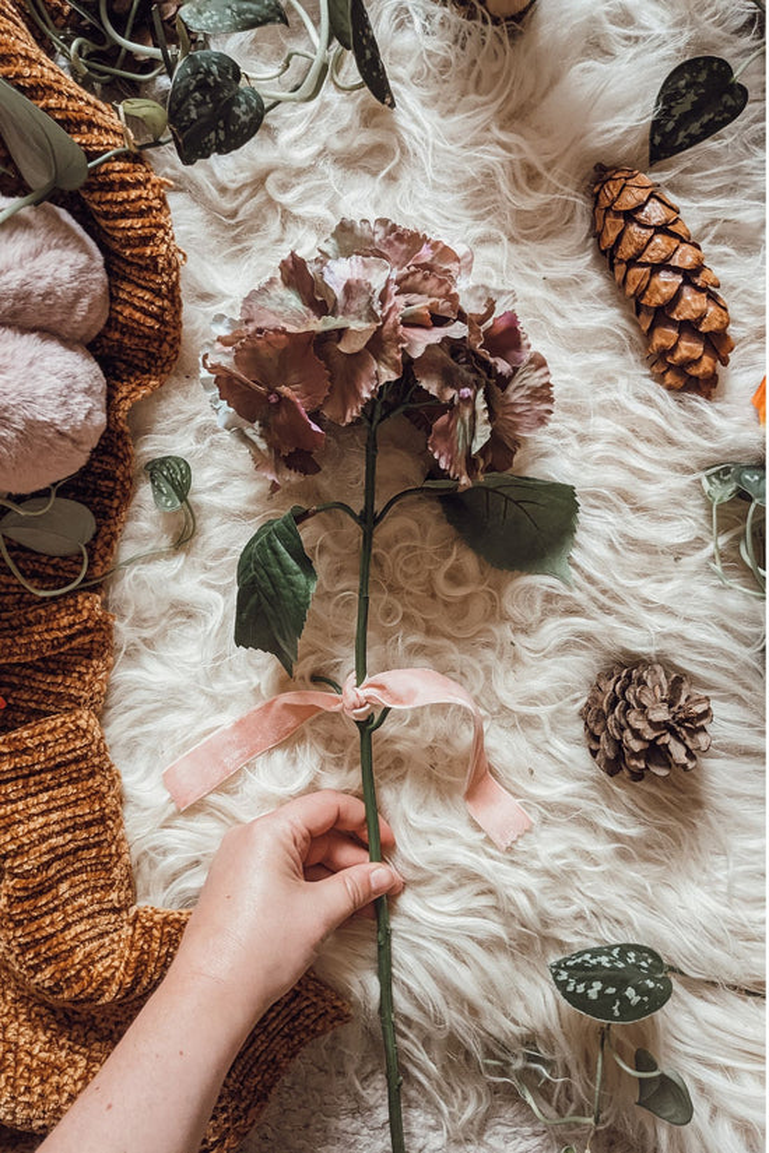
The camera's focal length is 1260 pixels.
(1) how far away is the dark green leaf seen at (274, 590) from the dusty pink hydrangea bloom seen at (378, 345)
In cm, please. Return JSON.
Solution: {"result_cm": 13}
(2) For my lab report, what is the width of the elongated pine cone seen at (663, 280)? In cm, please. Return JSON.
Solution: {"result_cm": 4}
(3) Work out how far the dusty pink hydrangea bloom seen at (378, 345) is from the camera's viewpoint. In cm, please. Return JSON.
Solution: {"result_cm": 61}
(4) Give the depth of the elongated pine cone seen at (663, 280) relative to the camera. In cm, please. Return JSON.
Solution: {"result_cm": 66}
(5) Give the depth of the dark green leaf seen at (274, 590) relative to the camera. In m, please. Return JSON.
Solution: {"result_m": 0.64}
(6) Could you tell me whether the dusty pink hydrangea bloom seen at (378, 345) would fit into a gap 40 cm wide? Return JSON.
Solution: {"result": true}
